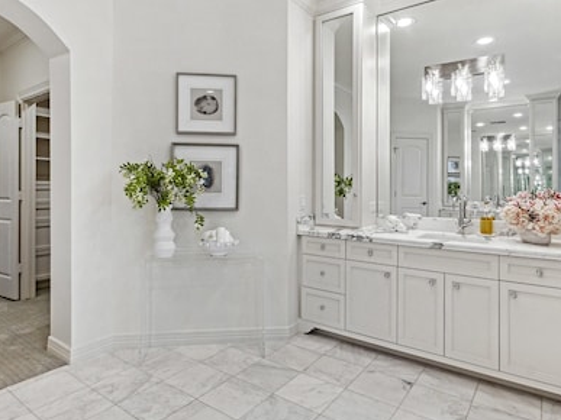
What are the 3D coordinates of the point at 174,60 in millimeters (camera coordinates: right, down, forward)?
(-807, -1136, 2916)

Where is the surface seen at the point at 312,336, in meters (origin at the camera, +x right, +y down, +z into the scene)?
(0.25, 1.02, 3.19)

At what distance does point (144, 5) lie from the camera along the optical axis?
286 cm

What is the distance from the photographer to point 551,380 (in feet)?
7.40

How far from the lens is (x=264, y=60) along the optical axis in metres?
3.03

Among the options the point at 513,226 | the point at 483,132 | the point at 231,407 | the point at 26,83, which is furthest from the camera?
the point at 26,83

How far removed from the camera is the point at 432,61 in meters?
3.23

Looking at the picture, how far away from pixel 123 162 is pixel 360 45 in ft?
6.80

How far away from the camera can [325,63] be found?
3.33 metres

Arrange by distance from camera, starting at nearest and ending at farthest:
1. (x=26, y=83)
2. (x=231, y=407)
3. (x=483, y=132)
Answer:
(x=231, y=407) < (x=483, y=132) < (x=26, y=83)

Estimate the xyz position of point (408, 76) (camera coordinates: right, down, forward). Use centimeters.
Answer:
(105, -112, 330)

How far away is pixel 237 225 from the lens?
304 centimetres

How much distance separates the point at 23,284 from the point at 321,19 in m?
3.97

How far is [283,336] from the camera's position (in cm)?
312

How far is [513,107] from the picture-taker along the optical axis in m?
2.89

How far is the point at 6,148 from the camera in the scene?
13.2 ft

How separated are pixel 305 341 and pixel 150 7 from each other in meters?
2.81

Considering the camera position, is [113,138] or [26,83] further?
[26,83]

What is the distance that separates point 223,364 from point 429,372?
136 cm

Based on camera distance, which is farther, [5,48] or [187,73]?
[5,48]

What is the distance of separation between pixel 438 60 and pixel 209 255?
2.38 metres

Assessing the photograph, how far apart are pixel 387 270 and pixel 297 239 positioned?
0.76 metres
